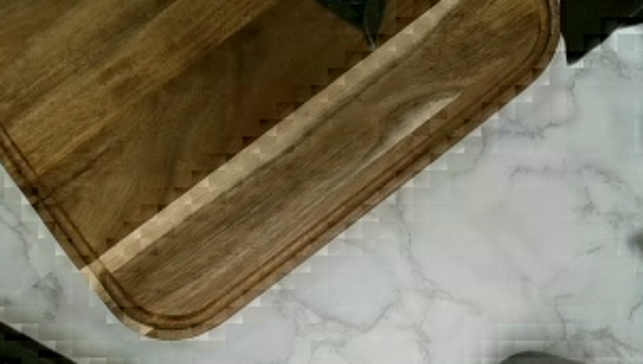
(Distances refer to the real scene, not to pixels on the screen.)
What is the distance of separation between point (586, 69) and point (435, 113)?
123 millimetres

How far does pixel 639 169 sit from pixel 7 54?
0.47 m

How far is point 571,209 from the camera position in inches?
18.74

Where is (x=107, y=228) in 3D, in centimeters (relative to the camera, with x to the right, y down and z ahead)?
(-15.0, 3.3, 46.9)

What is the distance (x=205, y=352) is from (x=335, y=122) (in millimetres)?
188

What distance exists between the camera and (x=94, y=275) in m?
0.47

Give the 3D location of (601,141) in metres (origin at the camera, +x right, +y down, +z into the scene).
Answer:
(0.207, -0.030, 0.480)

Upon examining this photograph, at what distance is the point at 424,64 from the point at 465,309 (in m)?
0.18

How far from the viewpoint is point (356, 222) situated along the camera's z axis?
47.9 cm

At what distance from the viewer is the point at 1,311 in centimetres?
48.2

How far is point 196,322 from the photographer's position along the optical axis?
18.22 inches

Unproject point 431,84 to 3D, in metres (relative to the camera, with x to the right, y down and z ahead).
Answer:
(0.079, -0.071, 0.469)

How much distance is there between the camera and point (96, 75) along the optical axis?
480mm

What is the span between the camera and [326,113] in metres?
0.47

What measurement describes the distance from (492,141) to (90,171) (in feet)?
0.95

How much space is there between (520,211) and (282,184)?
0.574 ft

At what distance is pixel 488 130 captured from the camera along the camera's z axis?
1.576ft

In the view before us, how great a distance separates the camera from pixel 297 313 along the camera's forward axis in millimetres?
475
